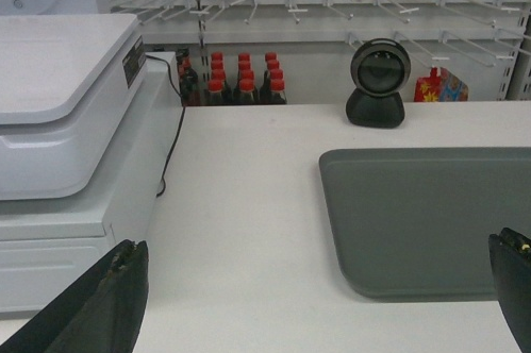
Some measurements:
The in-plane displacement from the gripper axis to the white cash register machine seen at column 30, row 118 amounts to 177 millimetres left and 58 millimetres down.
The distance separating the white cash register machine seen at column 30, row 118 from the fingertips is 267 millimetres.
